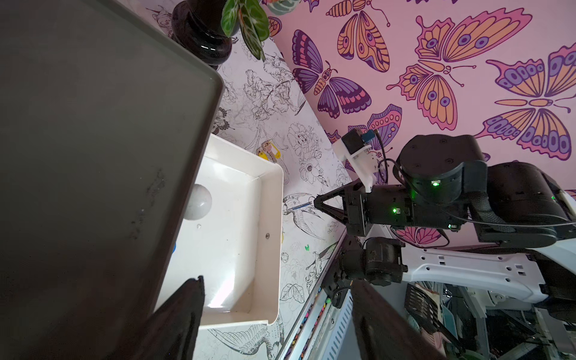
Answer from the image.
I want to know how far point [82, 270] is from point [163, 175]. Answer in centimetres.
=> Straight line: 5.9 cm.
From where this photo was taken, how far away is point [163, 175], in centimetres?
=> 13.2 cm, roughly.
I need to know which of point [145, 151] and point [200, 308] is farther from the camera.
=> That would be point [145, 151].
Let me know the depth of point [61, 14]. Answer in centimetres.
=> I'd estimate 12.2 cm.
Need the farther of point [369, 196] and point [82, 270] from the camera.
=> My answer is point [369, 196].
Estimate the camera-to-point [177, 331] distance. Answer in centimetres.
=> 6.8 cm from the camera.
